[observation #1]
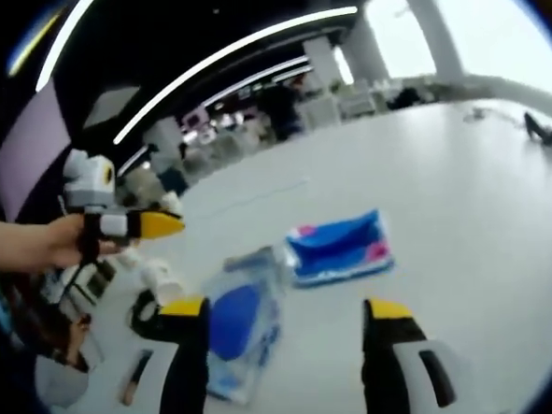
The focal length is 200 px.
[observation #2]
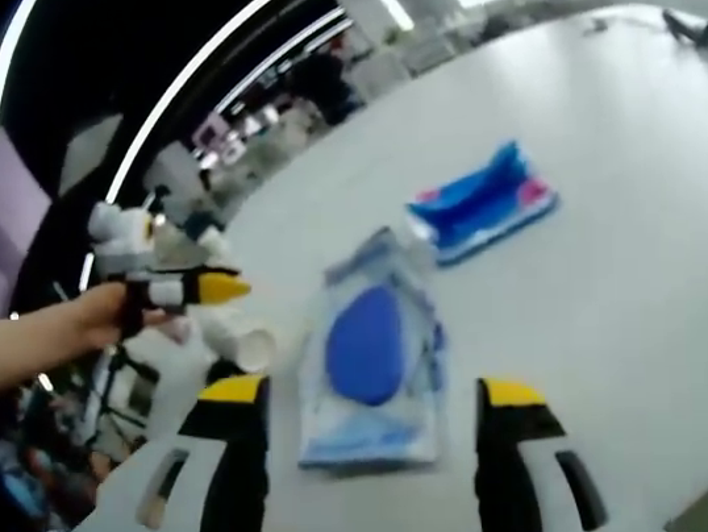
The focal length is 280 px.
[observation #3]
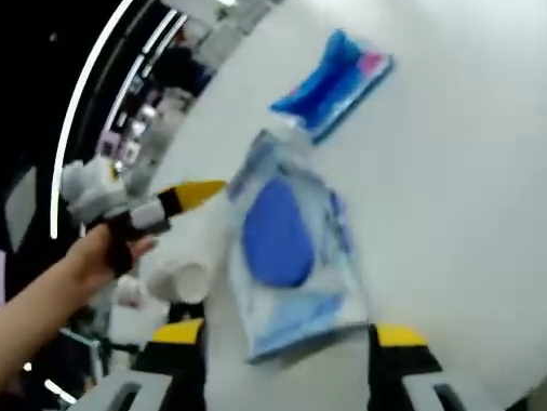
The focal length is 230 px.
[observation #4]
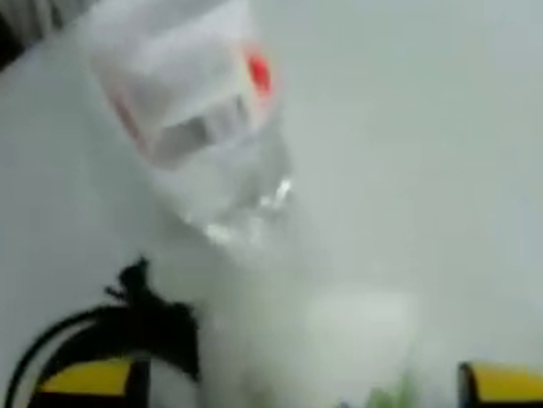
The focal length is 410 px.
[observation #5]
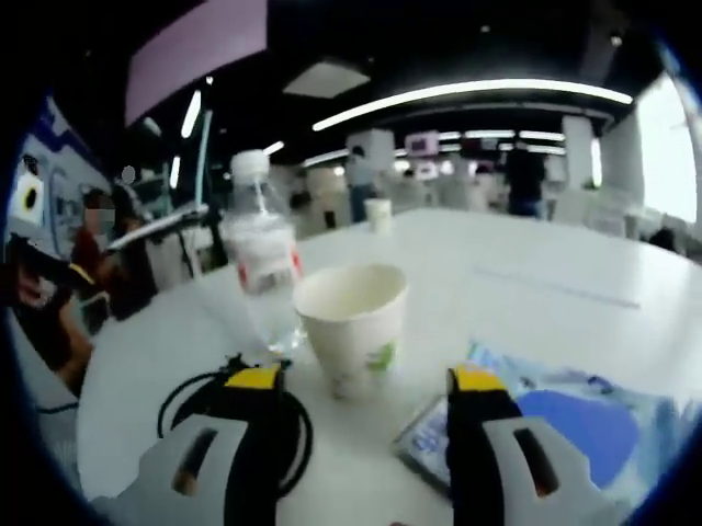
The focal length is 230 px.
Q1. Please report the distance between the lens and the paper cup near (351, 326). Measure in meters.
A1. Around 0.11 m.

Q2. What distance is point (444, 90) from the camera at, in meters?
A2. Around 2.74 m.

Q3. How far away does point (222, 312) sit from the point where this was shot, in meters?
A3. Around 0.28 m.

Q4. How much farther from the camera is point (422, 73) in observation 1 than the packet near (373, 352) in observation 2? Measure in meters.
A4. 1.73 m.

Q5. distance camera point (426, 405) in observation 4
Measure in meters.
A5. Around 0.13 m.

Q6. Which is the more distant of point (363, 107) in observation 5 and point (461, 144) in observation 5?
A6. Point (363, 107) in observation 5.

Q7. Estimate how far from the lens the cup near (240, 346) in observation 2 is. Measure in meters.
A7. Around 0.29 m.

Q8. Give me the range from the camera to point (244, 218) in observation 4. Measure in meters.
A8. Around 0.19 m.

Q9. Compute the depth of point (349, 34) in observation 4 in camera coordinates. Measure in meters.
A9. Around 0.27 m.

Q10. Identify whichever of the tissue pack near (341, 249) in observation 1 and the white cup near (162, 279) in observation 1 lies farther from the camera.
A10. The white cup.

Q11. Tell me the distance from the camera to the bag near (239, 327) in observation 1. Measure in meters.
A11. Around 0.20 m.

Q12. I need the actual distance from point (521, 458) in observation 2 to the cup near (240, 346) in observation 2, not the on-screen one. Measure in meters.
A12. Around 0.30 m.

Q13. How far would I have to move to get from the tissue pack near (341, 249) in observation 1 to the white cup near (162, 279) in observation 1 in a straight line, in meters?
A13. Around 0.29 m.

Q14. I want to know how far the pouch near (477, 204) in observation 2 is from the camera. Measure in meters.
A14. Around 0.24 m.

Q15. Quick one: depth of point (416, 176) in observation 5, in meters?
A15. Around 3.24 m.

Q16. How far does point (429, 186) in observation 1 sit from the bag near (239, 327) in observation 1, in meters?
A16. Around 0.38 m.

